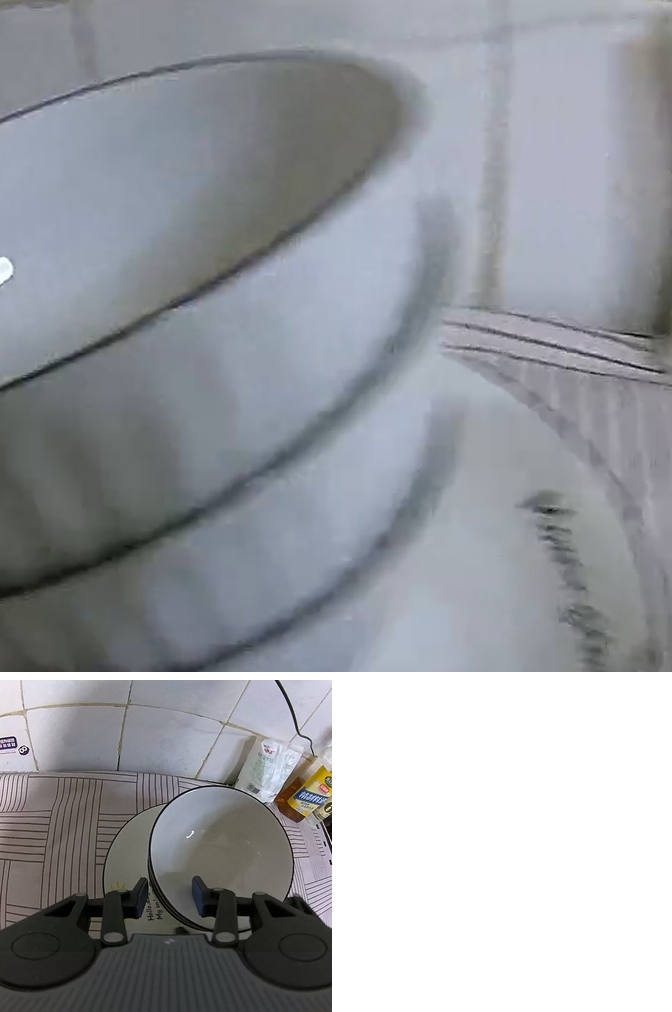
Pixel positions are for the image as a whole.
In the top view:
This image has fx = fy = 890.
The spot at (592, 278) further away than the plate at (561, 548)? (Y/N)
Y
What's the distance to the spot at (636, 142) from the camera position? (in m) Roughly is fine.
about 0.32m
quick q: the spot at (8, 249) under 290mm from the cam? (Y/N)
Y
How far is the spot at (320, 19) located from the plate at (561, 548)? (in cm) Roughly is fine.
about 21cm
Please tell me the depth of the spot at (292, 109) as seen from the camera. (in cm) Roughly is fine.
about 17cm
